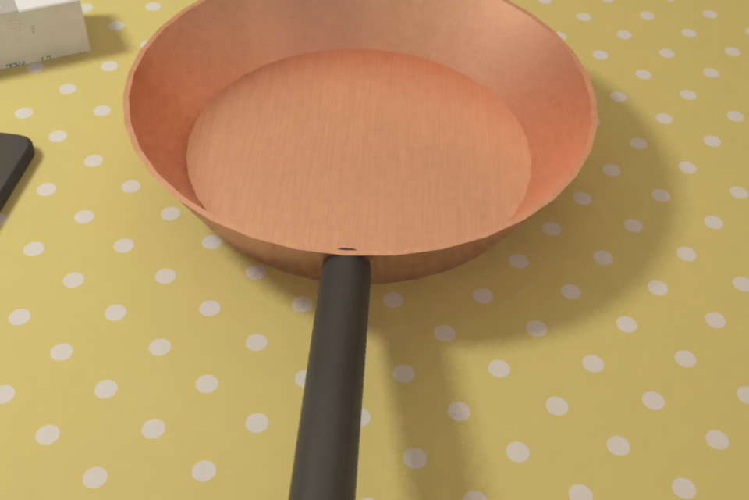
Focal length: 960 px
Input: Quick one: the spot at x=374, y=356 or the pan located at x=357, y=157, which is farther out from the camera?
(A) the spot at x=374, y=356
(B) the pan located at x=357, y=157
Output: (B) the pan located at x=357, y=157
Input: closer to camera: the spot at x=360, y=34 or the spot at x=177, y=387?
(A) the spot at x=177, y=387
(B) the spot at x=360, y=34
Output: (A) the spot at x=177, y=387
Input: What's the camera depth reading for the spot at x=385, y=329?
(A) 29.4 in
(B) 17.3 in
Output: (B) 17.3 in
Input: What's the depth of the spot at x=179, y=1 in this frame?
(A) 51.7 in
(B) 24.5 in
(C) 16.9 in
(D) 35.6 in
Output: (B) 24.5 in
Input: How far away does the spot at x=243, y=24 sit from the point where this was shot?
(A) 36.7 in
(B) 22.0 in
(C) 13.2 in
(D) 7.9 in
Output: (B) 22.0 in
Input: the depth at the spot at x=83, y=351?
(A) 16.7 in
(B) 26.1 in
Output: (A) 16.7 in
